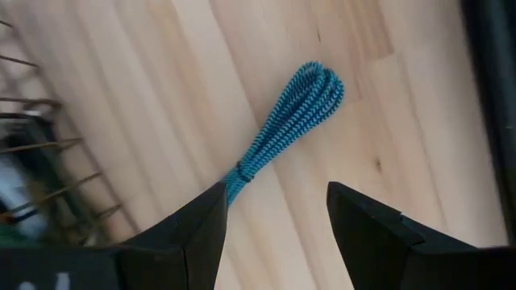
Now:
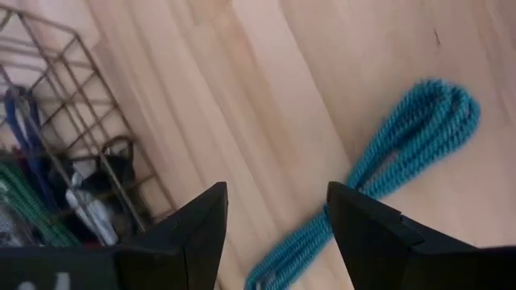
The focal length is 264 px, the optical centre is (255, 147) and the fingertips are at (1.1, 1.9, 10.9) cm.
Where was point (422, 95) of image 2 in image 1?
[305, 75]
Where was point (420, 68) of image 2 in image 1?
[306, 55]
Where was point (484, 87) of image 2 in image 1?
[347, 70]
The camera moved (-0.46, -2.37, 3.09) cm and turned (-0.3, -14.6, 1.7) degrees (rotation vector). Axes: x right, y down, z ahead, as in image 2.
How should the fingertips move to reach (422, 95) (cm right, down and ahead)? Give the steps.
Match in image 1: (305, 75)
Lens distortion: small
Corrected for the turn = (305, 75) rotated by (0.3, 14.6, -1.7) degrees = (378, 65)
Disparity in x = 378 − 422 = -44 px
Pixels from centre = 378 − 255 = 123 px
Depth = (focal length × move right − pixels from centre × move ahead) / disparity = (264 × (-0.46) − 123 × 3.09) / (-44) = (-121.44 − 380.07) / (-44) = -501.51 / (-44) = 11.4 cm
Right of the camera = (x − centre x) × depth / focal length = (422 − 255) × 11.4 / 264 = 7.2 cm
Down from the camera = (y − centre y) × depth / focal length = (95 − 147) × 11.4 / 264 = -2.2 cm
Offset = (right, down, depth) − fingertips = (7.2, -2.2, 11.4) − (1.1, 1.9, 10.9) = (6.1, -4.1, 0.5) cm
Between the fingers? no
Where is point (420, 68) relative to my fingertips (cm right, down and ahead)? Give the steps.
Match in image 1: (306, 55)
Lens distortion: small
Corrected for the turn = (306, 55) rotated by (0.3, 14.6, -1.7) degrees = (378, 43)
Disparity in x = 378 − 420 = -42 px
Pixels from centre = 378 − 255 = 123 px
Depth = (focal length × move right − pixels from centre × move ahead) / disparity = (264 × (-0.46) − 123 × 3.09) / (-42) = (-121.44 − 380.07) / (-42) = -501.51 / (-42) = 11.9 cm
Right of the camera = (x − centre x) × depth / focal length = (420 − 255) × 11.9 / 264 = 7.4 cm
Down from the camera = (y − centre y) × depth / focal length = (68 − 147) × 11.9 / 264 = -3.6 cm
Offset = (right, down, depth) − fingertips = (7.4, -3.6, 11.9) − (1.1, 1.9, 10.9) = (6.3, -5.5, 1.0) cm
Between the fingers? no
